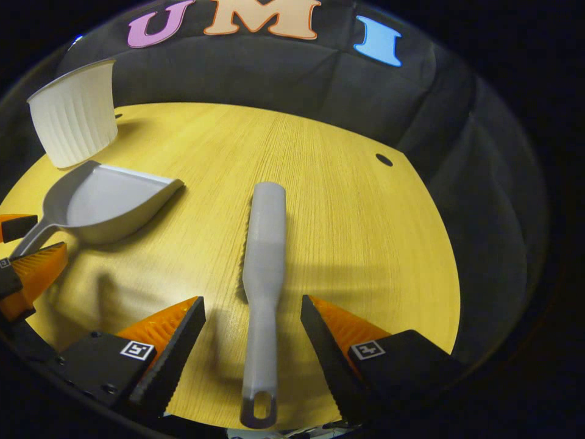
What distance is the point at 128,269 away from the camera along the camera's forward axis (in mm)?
151

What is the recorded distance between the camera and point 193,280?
169mm

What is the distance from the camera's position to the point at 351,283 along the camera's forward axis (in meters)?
0.216

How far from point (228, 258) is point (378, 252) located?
19.5 centimetres

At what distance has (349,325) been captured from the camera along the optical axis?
0.320 feet

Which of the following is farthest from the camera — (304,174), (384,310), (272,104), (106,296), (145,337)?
(272,104)

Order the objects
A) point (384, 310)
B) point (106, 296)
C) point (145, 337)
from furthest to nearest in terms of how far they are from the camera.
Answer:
1. point (384, 310)
2. point (106, 296)
3. point (145, 337)

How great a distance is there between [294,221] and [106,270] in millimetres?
232

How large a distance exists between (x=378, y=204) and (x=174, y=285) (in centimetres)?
32.2

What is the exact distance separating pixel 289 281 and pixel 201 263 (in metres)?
0.093

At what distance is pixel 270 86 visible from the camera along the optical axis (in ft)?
1.448

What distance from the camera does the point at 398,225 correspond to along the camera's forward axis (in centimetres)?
30.9

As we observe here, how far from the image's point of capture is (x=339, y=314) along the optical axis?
0.111 m

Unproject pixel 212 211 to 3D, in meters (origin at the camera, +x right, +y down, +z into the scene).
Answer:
(-0.093, -0.013, 0.223)

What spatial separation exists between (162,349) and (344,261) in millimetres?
212

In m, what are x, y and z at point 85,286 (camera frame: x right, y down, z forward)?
(-0.224, 0.080, 0.116)

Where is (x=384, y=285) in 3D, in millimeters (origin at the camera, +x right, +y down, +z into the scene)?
(125, 90, 229)

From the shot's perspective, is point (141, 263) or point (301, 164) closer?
point (141, 263)

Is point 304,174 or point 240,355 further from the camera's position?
point 304,174

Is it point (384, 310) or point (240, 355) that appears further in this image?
point (384, 310)

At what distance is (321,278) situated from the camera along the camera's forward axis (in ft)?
0.689

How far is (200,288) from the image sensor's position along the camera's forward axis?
6.54 inches

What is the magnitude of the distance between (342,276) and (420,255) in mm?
173
